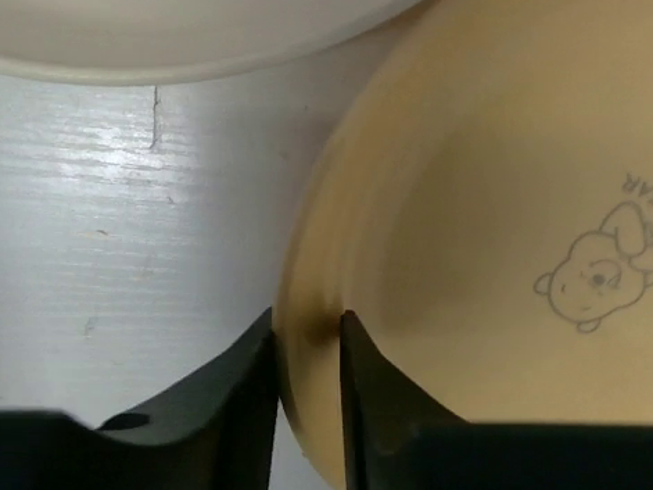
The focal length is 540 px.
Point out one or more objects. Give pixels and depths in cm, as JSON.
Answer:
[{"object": "plate", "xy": [541, 167], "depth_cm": 13.2}]

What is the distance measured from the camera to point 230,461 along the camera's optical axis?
68 mm

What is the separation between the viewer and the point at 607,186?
0.137 metres

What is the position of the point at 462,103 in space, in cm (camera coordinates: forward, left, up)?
(12.2, -3.1, 3.2)

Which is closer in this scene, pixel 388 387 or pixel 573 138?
pixel 388 387

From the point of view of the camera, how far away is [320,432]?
0.142m

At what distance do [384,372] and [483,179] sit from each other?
0.060 metres

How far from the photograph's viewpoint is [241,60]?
113 mm

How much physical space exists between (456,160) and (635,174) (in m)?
0.048

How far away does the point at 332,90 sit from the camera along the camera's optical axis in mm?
125

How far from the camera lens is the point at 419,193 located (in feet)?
0.432

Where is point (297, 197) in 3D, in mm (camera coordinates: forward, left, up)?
(138, 7, 12)

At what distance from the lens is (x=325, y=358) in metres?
0.141

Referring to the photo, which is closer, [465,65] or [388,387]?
[388,387]

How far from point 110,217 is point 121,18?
0.157 feet

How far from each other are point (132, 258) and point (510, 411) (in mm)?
123

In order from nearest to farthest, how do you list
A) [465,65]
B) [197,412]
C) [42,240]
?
[197,412] < [465,65] < [42,240]

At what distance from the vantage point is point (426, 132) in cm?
12.4
